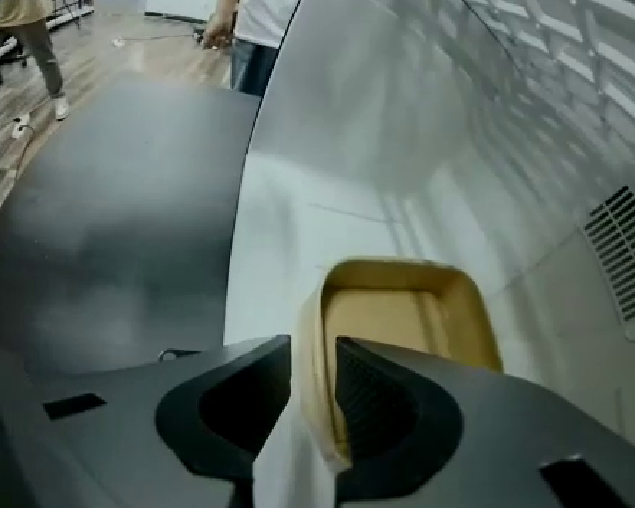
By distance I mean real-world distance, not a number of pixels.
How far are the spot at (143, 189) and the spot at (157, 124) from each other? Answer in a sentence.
Measured point to point, the spot at (143, 189) and the spot at (157, 124) are 12 cm apart.
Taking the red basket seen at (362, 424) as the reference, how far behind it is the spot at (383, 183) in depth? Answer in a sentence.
I'd need a view that shows the red basket, and this one doesn't.
